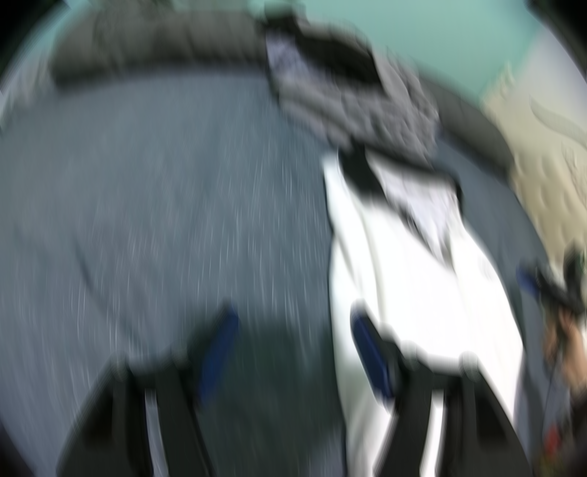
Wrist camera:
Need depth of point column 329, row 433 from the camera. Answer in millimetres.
126 mm
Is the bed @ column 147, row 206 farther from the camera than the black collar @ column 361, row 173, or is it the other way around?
the black collar
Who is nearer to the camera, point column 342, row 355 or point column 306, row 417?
point column 306, row 417
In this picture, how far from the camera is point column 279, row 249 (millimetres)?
196 mm
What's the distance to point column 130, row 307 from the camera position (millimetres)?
130 mm
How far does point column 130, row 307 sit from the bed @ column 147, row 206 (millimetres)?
95 mm
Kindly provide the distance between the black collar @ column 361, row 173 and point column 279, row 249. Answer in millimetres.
151 mm
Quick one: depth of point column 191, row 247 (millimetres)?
171 mm
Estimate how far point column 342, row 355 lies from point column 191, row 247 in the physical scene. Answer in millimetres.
147 mm
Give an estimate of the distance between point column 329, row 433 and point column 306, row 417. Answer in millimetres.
25 mm
